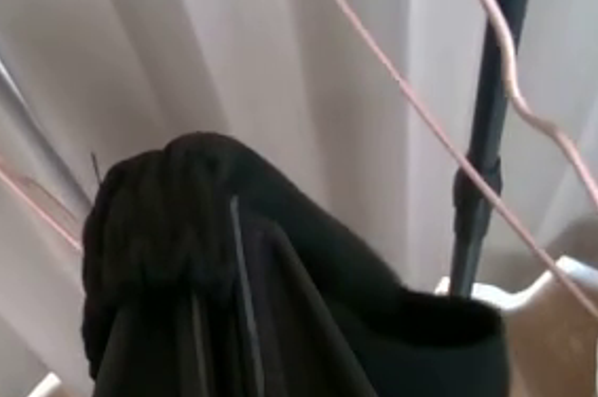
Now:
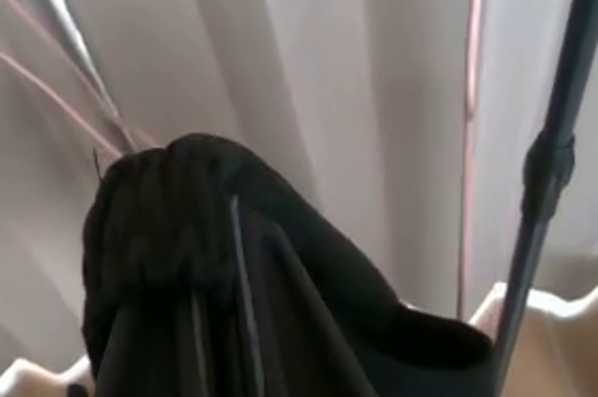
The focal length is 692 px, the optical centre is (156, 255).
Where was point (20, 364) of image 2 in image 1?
out of view
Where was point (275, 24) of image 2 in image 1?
[202, 47]
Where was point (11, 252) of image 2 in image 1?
out of view
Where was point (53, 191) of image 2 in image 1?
out of view
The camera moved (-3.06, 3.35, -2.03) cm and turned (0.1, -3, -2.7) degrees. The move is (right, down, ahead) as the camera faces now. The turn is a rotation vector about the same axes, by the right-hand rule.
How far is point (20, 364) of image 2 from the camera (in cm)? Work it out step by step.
Same point in image 1: out of view, so can't triangulate
Depth by eye ≈ 146.1 cm
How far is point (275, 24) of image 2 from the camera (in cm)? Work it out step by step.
Same point in image 1: (202, 47)
Lens distortion: small
With the camera's turn undone = (202, 47) rotated by (-0.1, 3, 2.7) degrees = (248, 50)
Disparity in x = 248 - 275 = -27 px
Pixels from centre = 248 - 156 = 92 px
Depth = (focal length · move right - pixels from centre · move ahead) / disparity = (692 · (-3.06) - 92 · (-2.03)) / (-27) = (-2117.52 - (-186.76)) / (-27) = -1930.76 / (-27) = 71.5 cm
